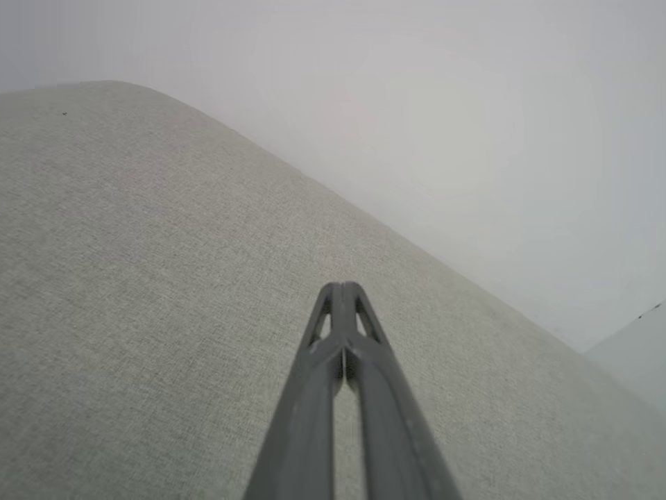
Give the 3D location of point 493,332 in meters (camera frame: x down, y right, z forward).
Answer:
(0.098, 0.191, 0.390)

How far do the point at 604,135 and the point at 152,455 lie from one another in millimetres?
739

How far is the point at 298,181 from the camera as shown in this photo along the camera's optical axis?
0.44 m

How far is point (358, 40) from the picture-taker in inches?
20.89

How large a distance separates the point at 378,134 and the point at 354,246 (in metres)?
0.30

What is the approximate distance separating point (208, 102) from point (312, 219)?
0.37 metres

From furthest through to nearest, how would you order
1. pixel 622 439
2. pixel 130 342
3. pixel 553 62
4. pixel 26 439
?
pixel 553 62, pixel 622 439, pixel 130 342, pixel 26 439

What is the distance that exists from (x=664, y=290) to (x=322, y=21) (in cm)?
86.7

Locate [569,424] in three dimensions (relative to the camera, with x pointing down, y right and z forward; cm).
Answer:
(18.0, 24.3, 32.4)

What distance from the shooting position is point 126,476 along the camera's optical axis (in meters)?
0.14

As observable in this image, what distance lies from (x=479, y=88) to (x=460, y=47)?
0.224 ft

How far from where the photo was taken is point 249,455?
0.17 meters

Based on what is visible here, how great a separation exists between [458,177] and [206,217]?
48.1 cm

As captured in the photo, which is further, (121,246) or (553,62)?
(553,62)

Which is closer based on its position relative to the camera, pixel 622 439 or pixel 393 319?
pixel 393 319

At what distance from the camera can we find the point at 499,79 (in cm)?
53.5

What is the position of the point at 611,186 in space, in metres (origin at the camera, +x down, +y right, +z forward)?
(-0.117, 0.510, 0.592)

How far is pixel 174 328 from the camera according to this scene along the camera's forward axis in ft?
0.65

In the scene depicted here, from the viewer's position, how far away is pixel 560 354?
45.9 cm

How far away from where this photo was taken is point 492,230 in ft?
2.14

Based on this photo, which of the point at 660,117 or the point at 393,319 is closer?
the point at 393,319

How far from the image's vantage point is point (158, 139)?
34.6cm

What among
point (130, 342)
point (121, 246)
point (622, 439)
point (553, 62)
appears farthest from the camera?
point (553, 62)
